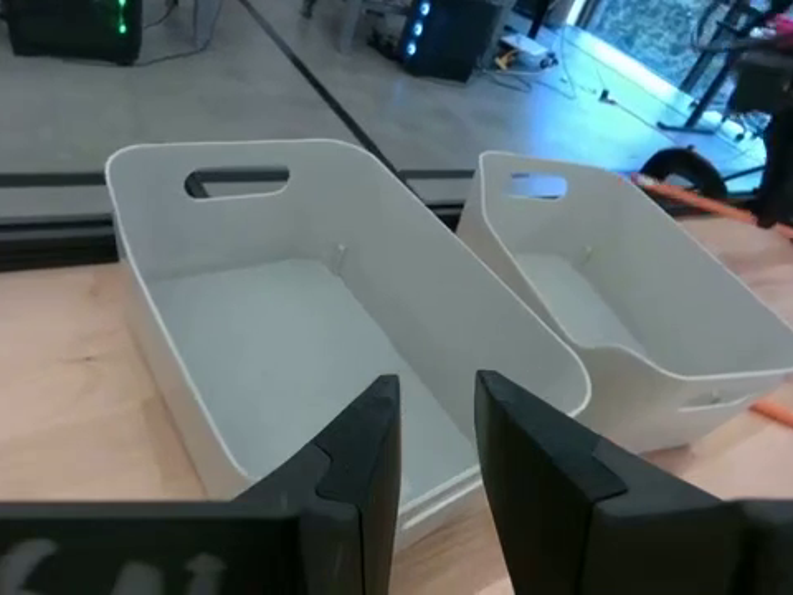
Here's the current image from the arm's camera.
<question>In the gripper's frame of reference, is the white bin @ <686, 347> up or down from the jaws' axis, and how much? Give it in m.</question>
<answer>down by 0.098 meters</answer>
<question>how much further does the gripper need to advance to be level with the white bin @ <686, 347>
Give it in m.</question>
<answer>0.237 meters</answer>
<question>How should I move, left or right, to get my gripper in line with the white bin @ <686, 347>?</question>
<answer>right</answer>
